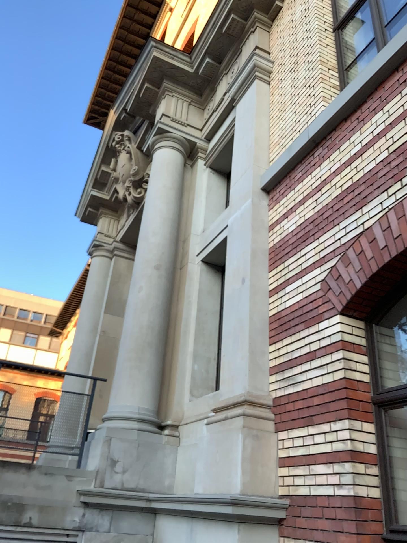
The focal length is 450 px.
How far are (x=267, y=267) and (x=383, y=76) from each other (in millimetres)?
2073

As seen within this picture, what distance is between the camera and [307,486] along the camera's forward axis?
3357 millimetres

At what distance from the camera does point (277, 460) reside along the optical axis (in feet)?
12.2

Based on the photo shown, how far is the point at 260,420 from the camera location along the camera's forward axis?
3885 mm

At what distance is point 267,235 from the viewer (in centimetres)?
500

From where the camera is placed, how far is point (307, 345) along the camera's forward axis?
3828mm

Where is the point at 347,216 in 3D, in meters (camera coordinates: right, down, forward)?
(1.21, -0.41, 3.76)

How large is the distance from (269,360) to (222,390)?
1.97 feet

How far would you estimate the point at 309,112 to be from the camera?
4891 millimetres

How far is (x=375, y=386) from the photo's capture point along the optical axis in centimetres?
331

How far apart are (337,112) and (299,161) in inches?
28.6

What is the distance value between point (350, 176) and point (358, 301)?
1.11m

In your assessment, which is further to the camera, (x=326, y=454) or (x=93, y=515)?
(x=93, y=515)

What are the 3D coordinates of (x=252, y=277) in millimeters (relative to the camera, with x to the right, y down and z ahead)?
(526, 127, 4805)

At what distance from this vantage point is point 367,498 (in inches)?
117

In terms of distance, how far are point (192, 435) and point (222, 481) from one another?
112 centimetres

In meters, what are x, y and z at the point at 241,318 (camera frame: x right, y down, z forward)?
(0.40, 0.53, 4.63)

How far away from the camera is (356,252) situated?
3553 millimetres

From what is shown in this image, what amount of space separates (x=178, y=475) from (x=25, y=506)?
1.48 meters
